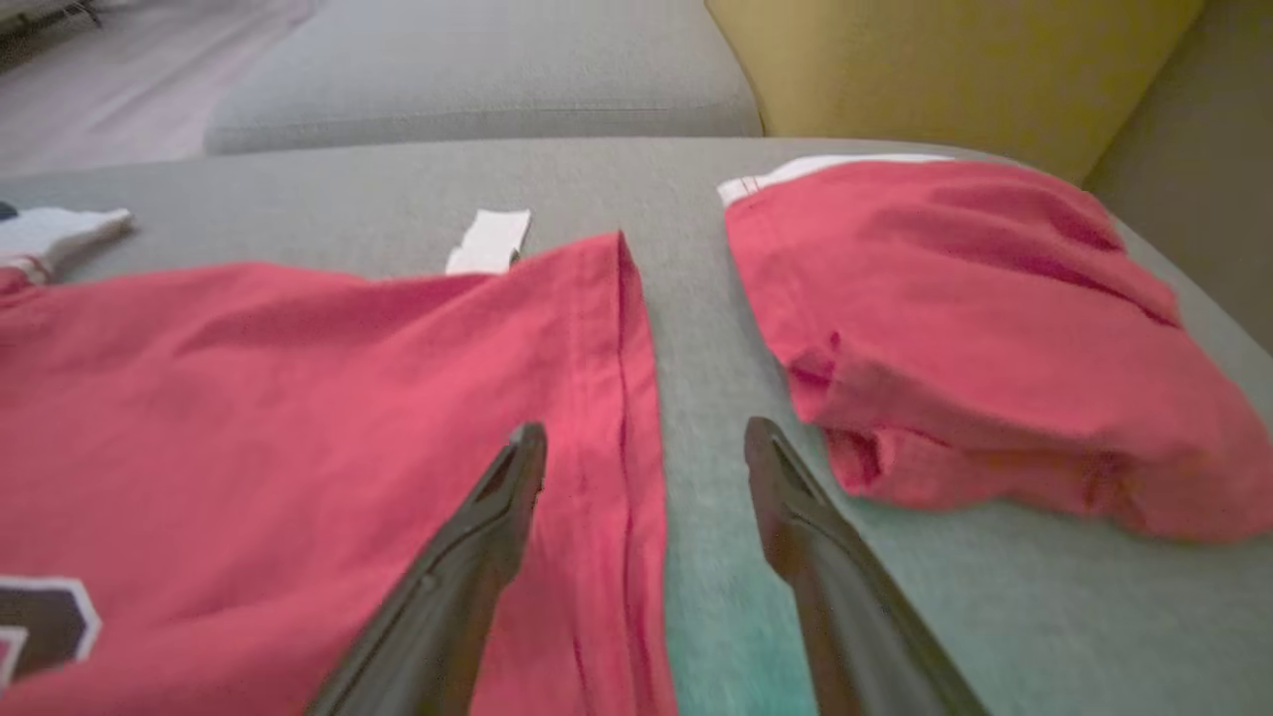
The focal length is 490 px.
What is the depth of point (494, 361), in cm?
15.9
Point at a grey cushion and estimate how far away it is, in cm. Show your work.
Location: (400, 71)
Edge pixels: (245, 77), (735, 61)
Size in the image = √((735 − 245)² + (77 − 61)²) = 490 px
True size ≈ 48.2 cm
Depth = focal length × true size / size in the image = 490 × 48.2 / 490 = 48.2 cm
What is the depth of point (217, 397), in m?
0.149
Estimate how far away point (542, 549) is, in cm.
12.7
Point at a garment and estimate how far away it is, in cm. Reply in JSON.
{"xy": [1000, 374], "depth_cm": 13.2}
